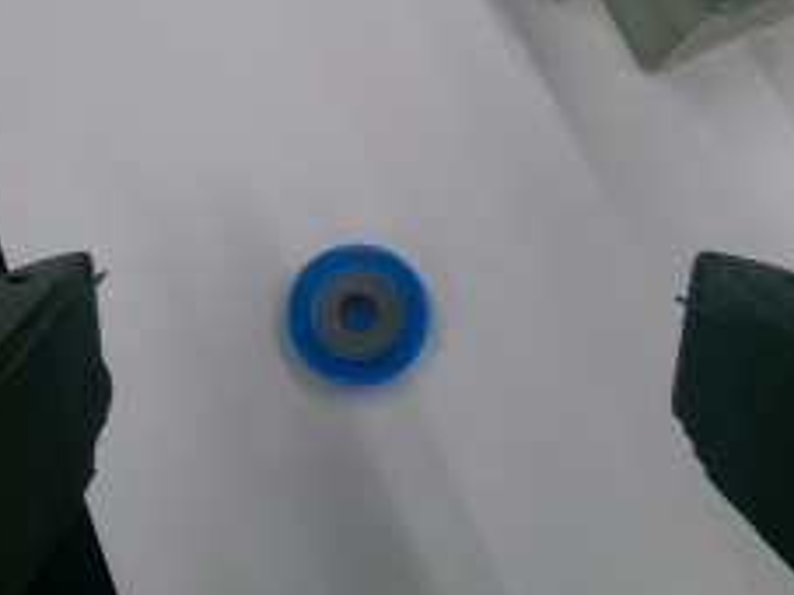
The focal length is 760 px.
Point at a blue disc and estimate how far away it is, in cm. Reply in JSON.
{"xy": [362, 302], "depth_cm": 15.8}
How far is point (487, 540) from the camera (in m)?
0.152
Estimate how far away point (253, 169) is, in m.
0.169
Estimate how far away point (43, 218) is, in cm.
16.8
